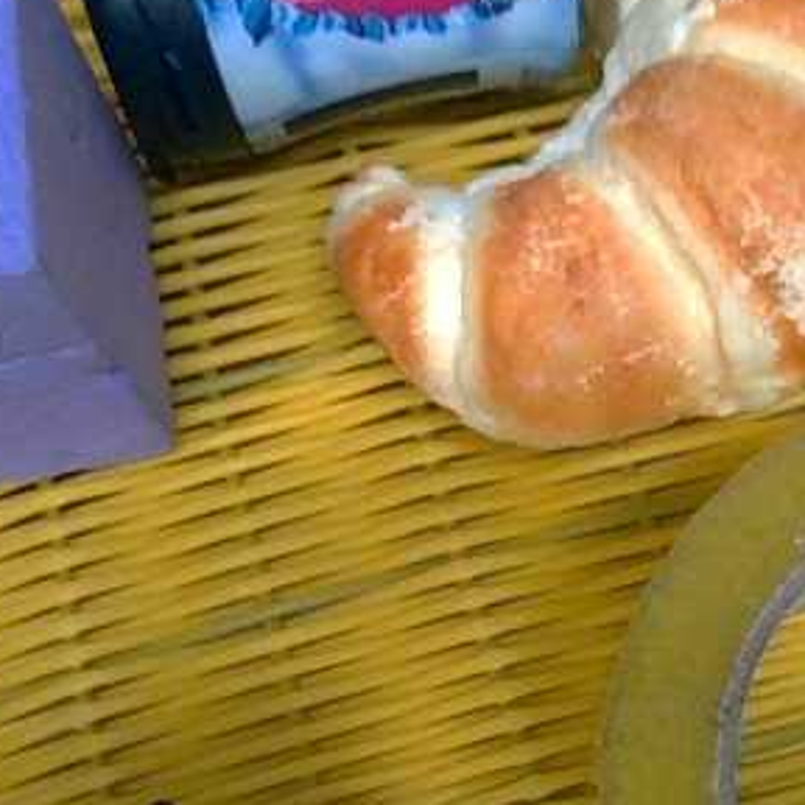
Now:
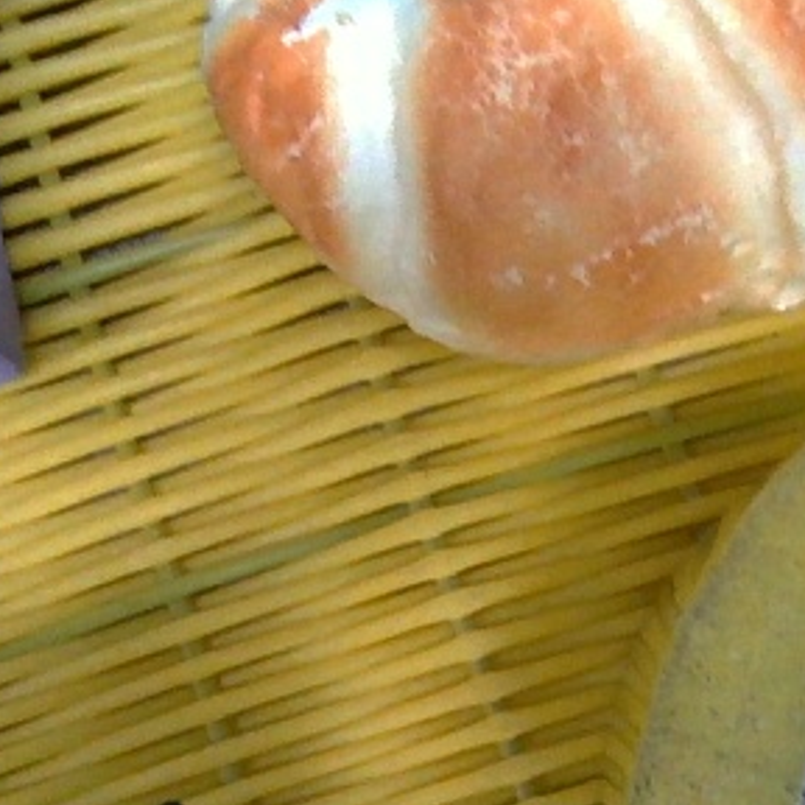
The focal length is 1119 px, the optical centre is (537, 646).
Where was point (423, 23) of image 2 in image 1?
[484, 220]
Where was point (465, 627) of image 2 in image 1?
[488, 646]
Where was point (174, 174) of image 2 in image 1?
[291, 317]
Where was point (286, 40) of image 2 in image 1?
[390, 227]
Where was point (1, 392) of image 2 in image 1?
[153, 464]
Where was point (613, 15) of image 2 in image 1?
[608, 219]
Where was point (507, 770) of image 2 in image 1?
[516, 753]
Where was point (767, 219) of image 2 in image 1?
[709, 350]
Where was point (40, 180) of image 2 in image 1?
[192, 318]
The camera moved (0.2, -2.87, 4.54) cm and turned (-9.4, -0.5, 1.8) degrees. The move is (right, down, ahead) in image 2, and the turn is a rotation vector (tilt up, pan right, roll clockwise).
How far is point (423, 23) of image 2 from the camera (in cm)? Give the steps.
In image 1: (484, 220)
Lens distortion: small
Corrected for the turn = (484, 220) rotated by (9.4, 0.5, -1.8) degrees = (472, -4)
Parallax in x = 472 - 423 = 49 px
Pixels from centre = 472 - 537 = -65 px
Depth = (focal length · move right - pixels from centre · move ahead) / parallax = (1119 · 0.2 - (-65) · 4.54) / 49 = (223.8 - (-295.1)) / 49 = 518.9 / 49 = 10.6 cm
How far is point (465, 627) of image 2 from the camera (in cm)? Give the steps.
In image 1: (488, 646)
Lens distortion: small
Corrected for the turn = (488, 646) rotated by (9.4, 0.5, -1.8) degrees = (494, 462)
Parallax in y = 462 - 627 = -165 px
Pixels from centre = 462 - 646 = -184 px
Depth = (focal length · move down - pixels from centre · move ahead) / parallax = (1119 · (-2.87) - (-184) · 4.54) / (-165) = (-3211.53 - (-835.36)) / (-165) = -2376.17 / (-165) = 14.4 cm
